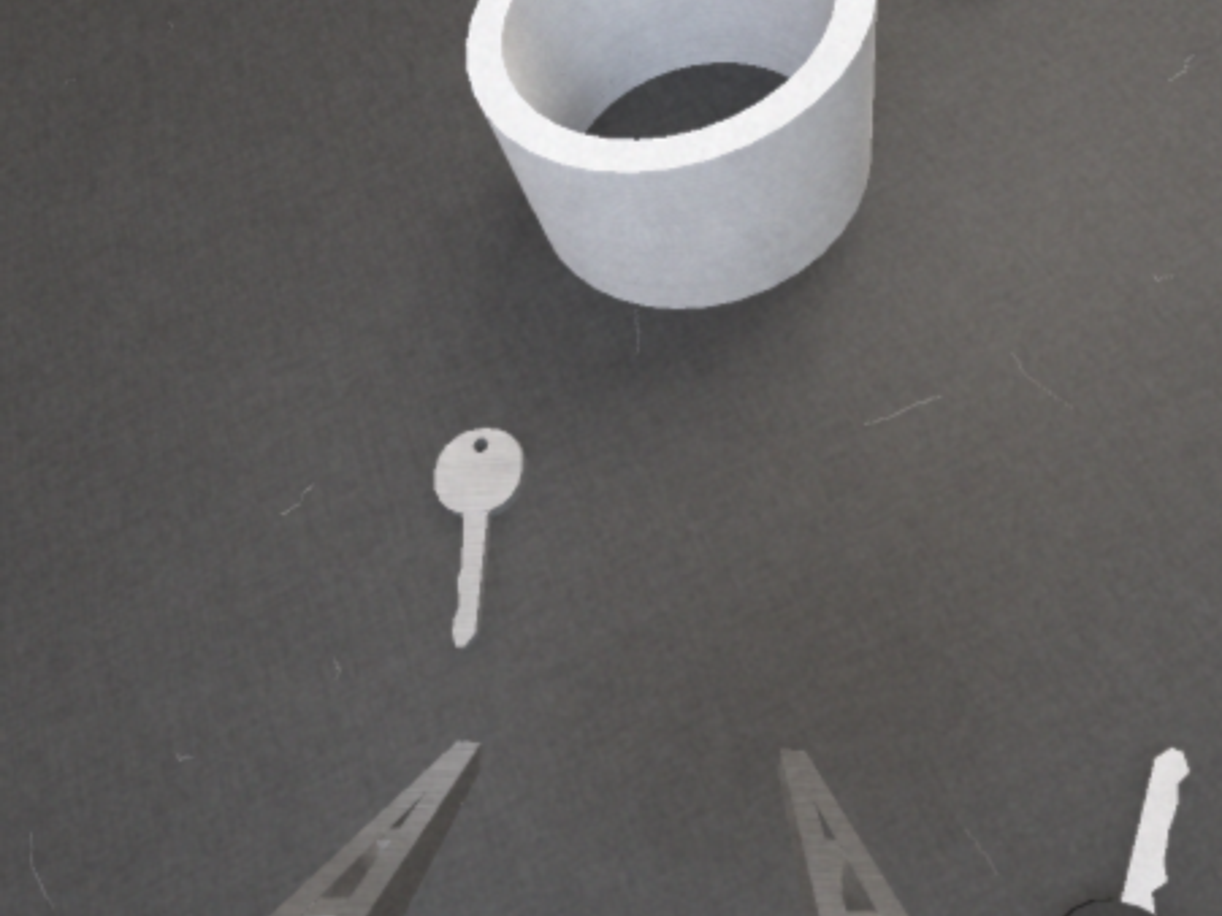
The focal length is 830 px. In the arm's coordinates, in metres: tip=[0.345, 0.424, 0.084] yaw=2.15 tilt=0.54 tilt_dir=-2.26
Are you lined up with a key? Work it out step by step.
Key: pixel (478, 502)
Going straight down, the gripper lands at: (675, 773)
Offset right in the picture ≈ -0.050 m
Offset up in the picture ≈ 0.060 m
Picture right, in the arm's axes = (cos(yaw), sin(yaw)) = (cos(2.15), sin(2.15)) = (-0.547, 0.837)
Picture up, in the arm's axes = (-sin(yaw), cos(yaw)) = (-0.837, -0.547)
Move = offset right × picture right + offset up × picture up = -0.050 × (-0.547, 0.837) + 0.060 × (-0.837, -0.547) = (-0.023, -0.075) m
Goal = tip + move = (0.345, 0.424) + (-0.023, -0.075) = (0.322, 0.349) m
Distance to move = √((-0.023)² + (-0.075)²) = 0.078 m
Lined up (within 0.02 m)? 0.078 ≥ 0.02, so no
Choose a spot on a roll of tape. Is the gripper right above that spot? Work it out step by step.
Roll of tape: pixel (697, 188)
Going straight down, the gripper lands at: (675, 773)
Offset right in the picture ≈ 0.008 m
Offset up in the picture ≈ 0.114 m
Picture right, in the arm's axes = (cos(yaw), sin(yaw)) = (cos(2.15), sin(2.15)) = (-0.547, 0.837)
Picture up, in the arm's axes = (-sin(yaw), cos(yaw)) = (-0.837, -0.547)
Move = offset right × picture right + offset up × picture up = 0.008 × (-0.547, 0.837) + 0.114 × (-0.837, -0.547) = (-0.100, -0.056) m
Goal = tip + move = (0.345, 0.424) + (-0.100, -0.056) = (0.245, 0.368) m
Distance to move = √((-0.100)² + (-0.056)²) = 0.115 m
Lined up (within 0.02 m)? 0.115 ≥ 0.02, so no
